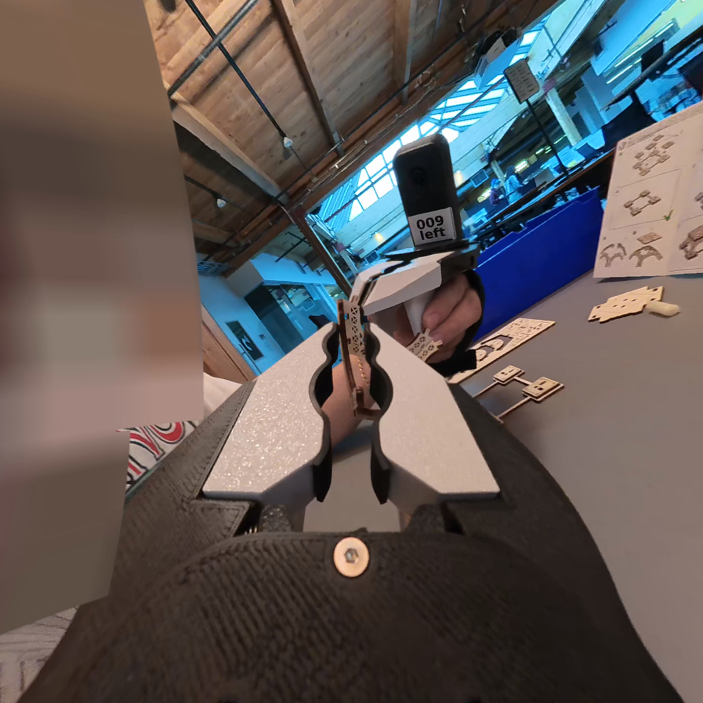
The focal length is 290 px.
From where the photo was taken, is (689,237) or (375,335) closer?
(375,335)

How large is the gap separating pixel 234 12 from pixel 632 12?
20.733ft

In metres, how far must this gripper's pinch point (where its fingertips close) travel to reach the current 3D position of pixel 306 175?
5.732

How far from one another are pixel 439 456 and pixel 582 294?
1.459 feet

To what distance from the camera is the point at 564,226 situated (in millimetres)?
438

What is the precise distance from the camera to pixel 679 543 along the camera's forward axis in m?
0.122

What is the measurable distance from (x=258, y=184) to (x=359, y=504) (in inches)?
190.12

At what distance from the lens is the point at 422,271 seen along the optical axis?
180 millimetres

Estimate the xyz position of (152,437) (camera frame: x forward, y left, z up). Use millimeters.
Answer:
(330, 223, -96)

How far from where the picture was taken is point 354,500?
294mm

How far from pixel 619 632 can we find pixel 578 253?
54.2 cm

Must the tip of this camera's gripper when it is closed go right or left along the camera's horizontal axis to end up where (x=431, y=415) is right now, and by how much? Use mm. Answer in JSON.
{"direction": "right", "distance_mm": 22}

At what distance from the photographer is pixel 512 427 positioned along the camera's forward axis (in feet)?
0.812

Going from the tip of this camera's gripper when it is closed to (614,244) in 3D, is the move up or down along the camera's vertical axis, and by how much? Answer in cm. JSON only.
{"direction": "up", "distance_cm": 11.9}

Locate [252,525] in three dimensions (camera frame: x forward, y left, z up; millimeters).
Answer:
(62, 21, -36)

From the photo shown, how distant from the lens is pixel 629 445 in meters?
0.171

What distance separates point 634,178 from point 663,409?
321 mm

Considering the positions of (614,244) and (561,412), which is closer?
(561,412)

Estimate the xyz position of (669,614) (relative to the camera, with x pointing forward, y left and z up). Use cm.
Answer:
(10.6, -11.5, -9.5)

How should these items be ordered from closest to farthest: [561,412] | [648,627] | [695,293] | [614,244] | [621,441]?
[648,627]
[621,441]
[561,412]
[695,293]
[614,244]

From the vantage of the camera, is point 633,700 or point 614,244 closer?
point 633,700

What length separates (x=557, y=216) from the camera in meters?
0.435

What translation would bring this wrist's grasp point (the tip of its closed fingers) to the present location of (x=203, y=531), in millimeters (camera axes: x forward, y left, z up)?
(-96, 28, -49)

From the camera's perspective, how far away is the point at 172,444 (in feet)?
1.139

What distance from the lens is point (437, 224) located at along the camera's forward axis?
26.5cm

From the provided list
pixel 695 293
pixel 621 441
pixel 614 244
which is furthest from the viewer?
pixel 614 244

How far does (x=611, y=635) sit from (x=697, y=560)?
0.404ft
